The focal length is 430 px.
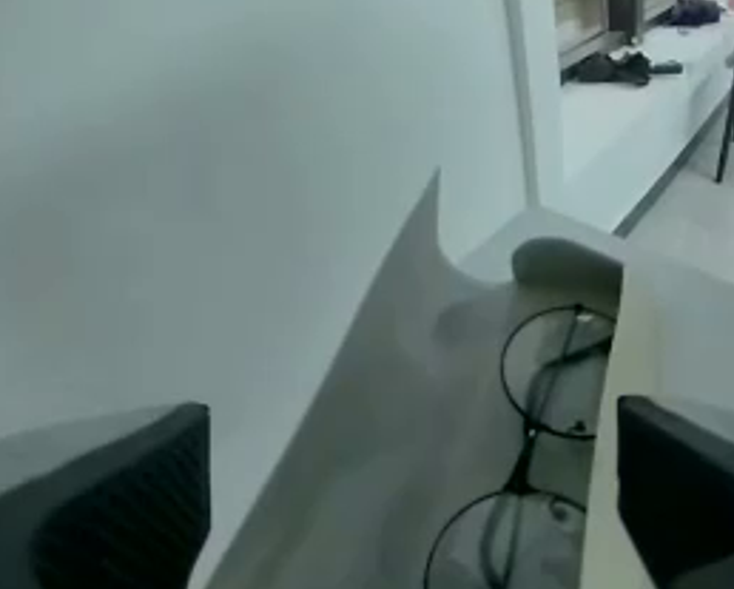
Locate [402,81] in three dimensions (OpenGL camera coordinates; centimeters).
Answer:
(4.1, 26.7, -49.2)

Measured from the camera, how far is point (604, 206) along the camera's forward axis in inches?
37.63

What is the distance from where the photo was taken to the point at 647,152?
3.217 feet

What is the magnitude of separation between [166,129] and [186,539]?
385 millimetres

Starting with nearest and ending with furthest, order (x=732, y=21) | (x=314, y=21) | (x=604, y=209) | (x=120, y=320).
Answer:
(x=314, y=21) < (x=120, y=320) < (x=604, y=209) < (x=732, y=21)

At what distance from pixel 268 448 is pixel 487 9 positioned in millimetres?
732

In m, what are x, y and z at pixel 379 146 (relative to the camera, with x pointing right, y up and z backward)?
(0.014, 0.187, -0.522)

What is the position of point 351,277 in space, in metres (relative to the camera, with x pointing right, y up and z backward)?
(-0.022, 0.023, -0.601)

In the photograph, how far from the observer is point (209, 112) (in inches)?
15.58

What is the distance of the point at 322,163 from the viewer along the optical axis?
1.614ft

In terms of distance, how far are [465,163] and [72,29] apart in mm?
521

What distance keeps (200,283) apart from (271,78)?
24.0 centimetres

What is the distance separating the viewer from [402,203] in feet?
1.929

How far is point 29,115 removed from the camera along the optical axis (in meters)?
0.310

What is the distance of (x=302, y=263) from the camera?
0.547 meters

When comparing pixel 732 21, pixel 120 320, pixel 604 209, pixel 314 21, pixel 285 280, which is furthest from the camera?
pixel 732 21

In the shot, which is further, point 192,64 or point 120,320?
point 120,320

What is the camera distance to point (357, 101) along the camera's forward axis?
474 mm

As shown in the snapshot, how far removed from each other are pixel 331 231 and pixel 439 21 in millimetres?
311

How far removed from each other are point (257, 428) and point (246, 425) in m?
0.021

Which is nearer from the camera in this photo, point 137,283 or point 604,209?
point 137,283

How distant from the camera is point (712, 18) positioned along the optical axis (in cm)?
113.6

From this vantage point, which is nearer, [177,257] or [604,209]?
[177,257]
